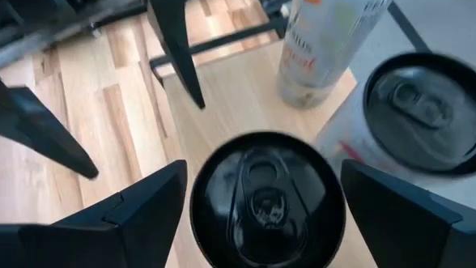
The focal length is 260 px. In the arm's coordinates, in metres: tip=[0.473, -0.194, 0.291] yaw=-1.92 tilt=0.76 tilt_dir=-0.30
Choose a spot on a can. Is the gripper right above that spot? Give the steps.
Can: pixel (340, 3)
Spot straight below the gripper: (258, 215)
Error right in the picture: about 0.041 m
Error up in the picture: about 0.086 m
Picture right, in the arm's axes = (cos(yaw), sin(yaw)) = (cos(-1.92), sin(-1.92)) = (-0.342, -0.940)
Picture up, in the arm's axes = (-sin(yaw), cos(yaw)) = (0.940, -0.342)
Move = error right * picture right + error up * picture up = 0.041 * (-0.342, -0.940) + 0.086 * (0.940, -0.342) = (0.067, -0.068) m
Target = tip + move = (0.473, -0.194) + (0.067, -0.068) = (0.540, -0.262) m
Length of the move = sqrt(0.067^2 + (-0.068)^2) = 0.095 m
Lined up (within 0.02 m)? 0.095 >= 0.02, so no
